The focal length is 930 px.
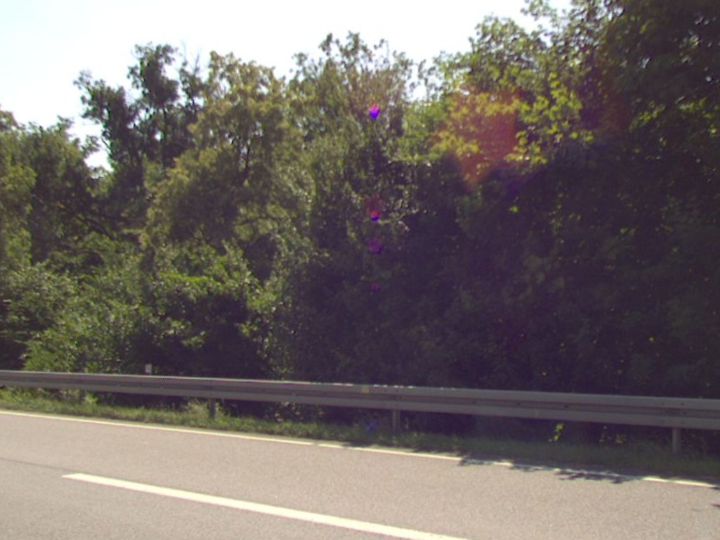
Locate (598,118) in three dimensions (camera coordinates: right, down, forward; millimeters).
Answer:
(3850, -2356, 15171)

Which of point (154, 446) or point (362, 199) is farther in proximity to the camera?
point (362, 199)

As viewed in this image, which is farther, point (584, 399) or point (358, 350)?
point (358, 350)

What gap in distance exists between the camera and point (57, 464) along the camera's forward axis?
35.2 ft

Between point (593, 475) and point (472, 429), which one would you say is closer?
point (593, 475)

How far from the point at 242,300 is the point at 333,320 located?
3.97 meters

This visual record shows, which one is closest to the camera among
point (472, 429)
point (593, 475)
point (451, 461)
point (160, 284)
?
point (593, 475)

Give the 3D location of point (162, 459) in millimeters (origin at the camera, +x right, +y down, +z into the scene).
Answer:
(-2375, 2217, 11135)

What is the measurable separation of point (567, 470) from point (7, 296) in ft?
78.2

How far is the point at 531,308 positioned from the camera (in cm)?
1319

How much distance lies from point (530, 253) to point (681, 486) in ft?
16.1

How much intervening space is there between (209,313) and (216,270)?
1022 mm

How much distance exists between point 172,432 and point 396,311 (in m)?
3.98

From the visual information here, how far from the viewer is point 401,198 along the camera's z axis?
1633 centimetres

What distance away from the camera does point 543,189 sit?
1363 cm

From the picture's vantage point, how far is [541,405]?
36.4 ft

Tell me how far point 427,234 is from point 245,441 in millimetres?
4628

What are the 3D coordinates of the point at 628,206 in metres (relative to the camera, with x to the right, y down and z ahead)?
(3.78, -0.86, 13.19)

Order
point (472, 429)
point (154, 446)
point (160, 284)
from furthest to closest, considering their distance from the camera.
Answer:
1. point (160, 284)
2. point (472, 429)
3. point (154, 446)

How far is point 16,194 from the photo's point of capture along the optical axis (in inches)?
1251

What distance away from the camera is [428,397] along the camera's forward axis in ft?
39.9

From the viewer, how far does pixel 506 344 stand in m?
12.8

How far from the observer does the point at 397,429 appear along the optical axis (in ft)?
41.4
